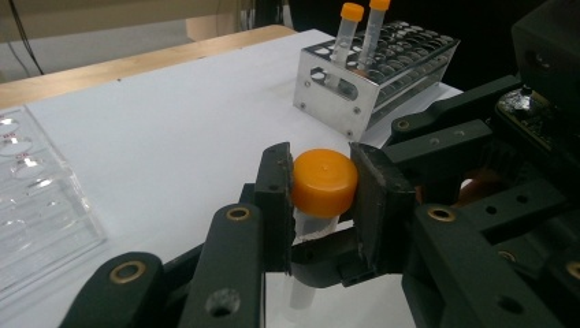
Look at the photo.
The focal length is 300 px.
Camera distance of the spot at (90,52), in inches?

~72.8 in

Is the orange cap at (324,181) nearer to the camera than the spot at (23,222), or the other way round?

The orange cap at (324,181)

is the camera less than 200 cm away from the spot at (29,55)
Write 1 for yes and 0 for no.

1

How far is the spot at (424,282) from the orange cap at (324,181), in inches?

~1.5 in

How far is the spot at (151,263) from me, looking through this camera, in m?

~0.060 m

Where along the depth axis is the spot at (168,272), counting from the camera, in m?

~0.065 m

